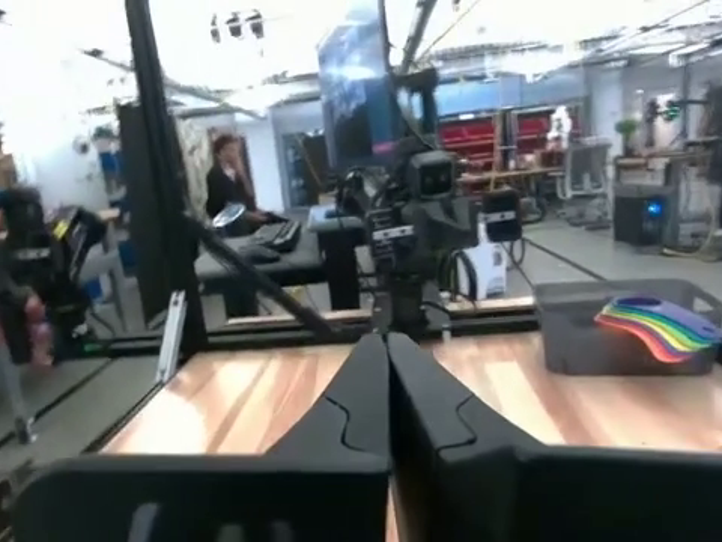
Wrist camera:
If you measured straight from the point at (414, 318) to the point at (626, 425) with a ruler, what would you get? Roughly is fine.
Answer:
1 foot
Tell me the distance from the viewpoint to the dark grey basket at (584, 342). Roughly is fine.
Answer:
2 feet
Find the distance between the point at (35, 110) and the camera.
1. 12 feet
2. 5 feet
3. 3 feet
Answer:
1.
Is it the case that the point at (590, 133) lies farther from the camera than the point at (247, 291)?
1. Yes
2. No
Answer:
1.
